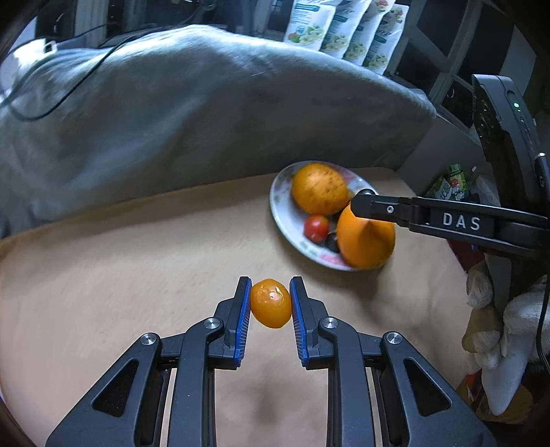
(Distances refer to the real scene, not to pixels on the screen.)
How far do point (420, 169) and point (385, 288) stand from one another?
0.44 m

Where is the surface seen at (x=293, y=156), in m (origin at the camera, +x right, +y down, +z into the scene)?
(0.031, -0.101, 0.285)

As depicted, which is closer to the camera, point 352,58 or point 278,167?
point 278,167

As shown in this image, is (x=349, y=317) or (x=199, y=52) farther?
(x=349, y=317)

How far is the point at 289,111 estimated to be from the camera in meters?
0.22

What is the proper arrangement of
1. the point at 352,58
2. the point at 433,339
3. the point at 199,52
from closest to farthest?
the point at 199,52 → the point at 433,339 → the point at 352,58

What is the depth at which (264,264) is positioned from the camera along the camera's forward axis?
0.762 ft

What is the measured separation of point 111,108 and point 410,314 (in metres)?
0.42

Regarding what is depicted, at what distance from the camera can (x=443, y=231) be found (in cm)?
7.3

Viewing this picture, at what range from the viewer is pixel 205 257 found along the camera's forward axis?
0.22m

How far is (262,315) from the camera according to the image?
4.28 inches

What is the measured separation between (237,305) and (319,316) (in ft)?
0.12

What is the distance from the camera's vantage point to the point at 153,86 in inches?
5.35

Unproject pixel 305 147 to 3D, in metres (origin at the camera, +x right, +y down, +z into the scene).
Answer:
(0.048, -0.114, 0.279)

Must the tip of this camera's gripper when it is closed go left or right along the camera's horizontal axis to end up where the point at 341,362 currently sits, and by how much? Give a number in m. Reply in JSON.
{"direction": "right", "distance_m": 0.024}

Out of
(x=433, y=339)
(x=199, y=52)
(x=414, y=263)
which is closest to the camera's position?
(x=199, y=52)

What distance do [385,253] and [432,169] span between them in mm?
570

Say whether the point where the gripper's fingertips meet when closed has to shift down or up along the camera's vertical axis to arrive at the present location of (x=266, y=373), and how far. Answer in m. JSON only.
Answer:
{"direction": "down", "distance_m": 0.102}

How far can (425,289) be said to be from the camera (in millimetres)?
257

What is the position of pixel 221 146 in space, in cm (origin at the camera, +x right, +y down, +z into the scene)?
(-5.3, -8.8, 21.1)

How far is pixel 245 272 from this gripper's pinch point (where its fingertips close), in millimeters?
96

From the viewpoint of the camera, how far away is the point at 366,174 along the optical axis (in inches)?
14.44

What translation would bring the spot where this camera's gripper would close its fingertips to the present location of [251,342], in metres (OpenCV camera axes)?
(-0.018, 0.074, 0.051)

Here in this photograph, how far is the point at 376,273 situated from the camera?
0.26 m

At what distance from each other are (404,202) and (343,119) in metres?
0.21

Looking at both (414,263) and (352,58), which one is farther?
(352,58)

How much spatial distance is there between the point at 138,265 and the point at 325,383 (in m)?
0.23
